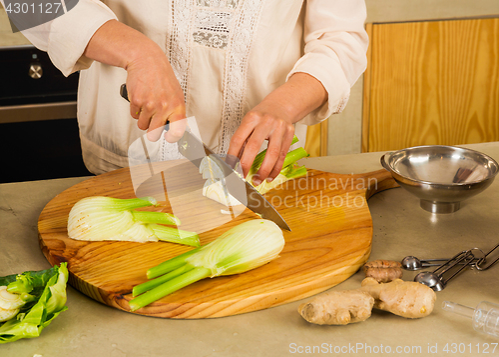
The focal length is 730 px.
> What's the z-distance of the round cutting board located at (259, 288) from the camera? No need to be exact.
about 34 inches
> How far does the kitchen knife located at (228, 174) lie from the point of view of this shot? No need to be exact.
about 40 inches
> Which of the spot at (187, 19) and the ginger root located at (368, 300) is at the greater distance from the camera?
the spot at (187, 19)
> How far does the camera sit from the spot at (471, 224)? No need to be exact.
about 40 inches
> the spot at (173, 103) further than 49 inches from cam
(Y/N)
N
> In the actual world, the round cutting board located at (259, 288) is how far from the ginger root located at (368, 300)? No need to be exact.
about 5 inches
